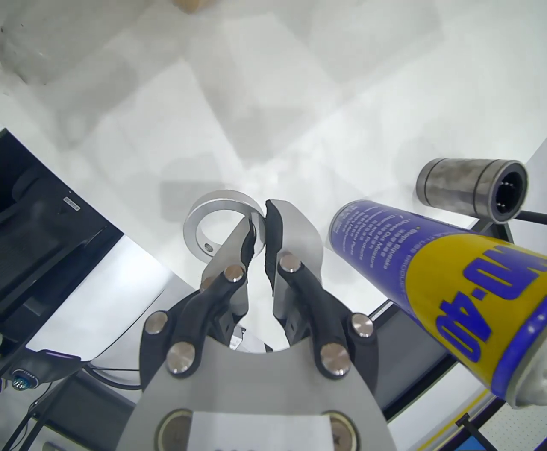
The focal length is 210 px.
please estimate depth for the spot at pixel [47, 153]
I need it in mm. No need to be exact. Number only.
160
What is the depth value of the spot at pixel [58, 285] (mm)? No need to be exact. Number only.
483
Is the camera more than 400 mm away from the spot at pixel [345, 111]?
No.
